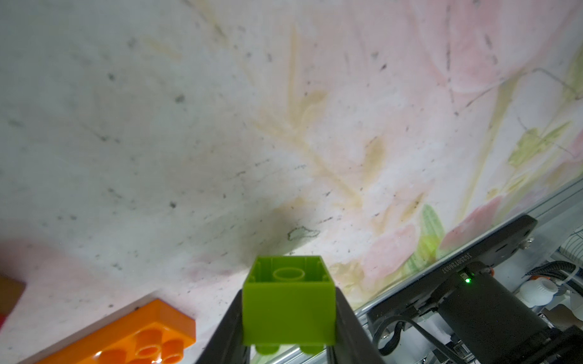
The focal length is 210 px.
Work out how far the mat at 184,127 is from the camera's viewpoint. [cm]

6.0 cm

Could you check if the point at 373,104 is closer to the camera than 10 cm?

yes

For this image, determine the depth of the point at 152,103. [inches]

2.1 in

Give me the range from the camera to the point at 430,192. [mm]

133 mm

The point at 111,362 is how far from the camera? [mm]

86 mm

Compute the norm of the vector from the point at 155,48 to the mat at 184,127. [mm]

19 mm

